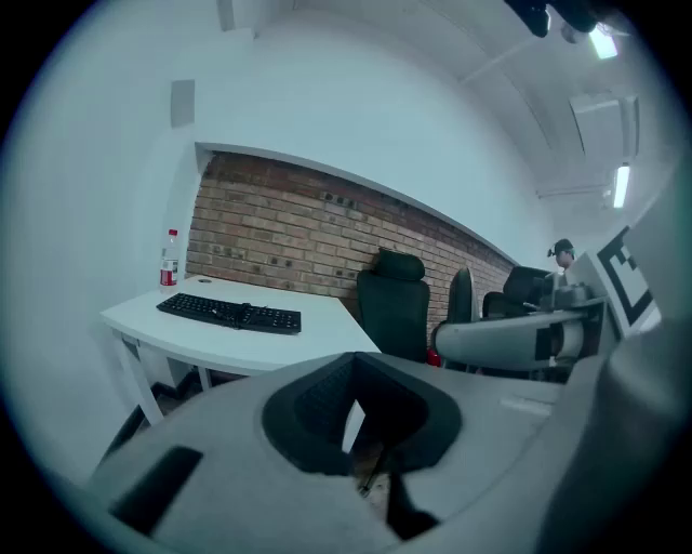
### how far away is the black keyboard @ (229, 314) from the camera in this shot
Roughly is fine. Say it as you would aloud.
three hundred ninety-nine millimetres

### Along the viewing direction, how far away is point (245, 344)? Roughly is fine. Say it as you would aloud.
three hundred thirty-one millimetres

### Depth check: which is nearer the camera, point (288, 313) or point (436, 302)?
point (288, 313)

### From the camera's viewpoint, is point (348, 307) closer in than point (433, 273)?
yes

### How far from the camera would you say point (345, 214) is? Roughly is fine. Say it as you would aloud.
nine hundred millimetres

